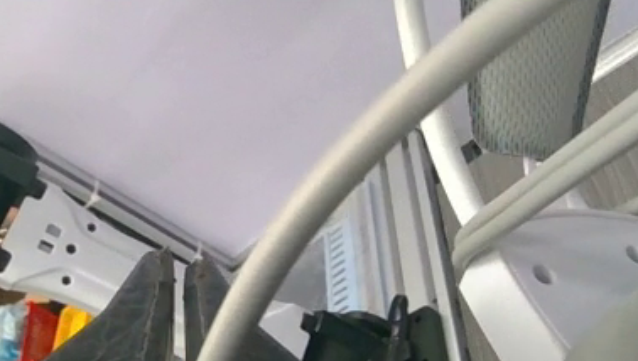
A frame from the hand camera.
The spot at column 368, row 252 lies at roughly 71 centimeters from the camera.
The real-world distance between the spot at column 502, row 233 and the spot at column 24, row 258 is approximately 32 centimeters.
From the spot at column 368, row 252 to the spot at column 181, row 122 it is 23 centimeters.
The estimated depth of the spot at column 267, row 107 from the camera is 74 centimeters.
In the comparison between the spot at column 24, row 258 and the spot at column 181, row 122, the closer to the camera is the spot at column 24, row 258.
